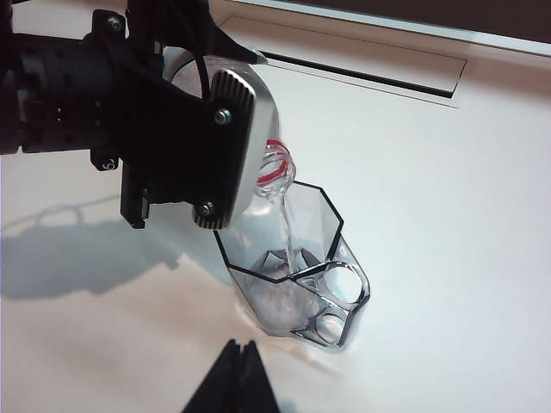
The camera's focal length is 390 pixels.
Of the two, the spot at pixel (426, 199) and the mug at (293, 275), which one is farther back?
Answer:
The spot at pixel (426, 199)
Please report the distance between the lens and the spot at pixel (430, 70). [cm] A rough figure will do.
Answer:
52 cm
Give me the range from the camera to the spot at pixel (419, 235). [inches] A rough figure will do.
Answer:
14 in
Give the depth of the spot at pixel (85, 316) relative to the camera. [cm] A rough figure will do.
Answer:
32 cm
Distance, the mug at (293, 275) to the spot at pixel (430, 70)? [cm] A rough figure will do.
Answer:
42 cm
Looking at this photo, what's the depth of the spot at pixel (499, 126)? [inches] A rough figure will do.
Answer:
17 in
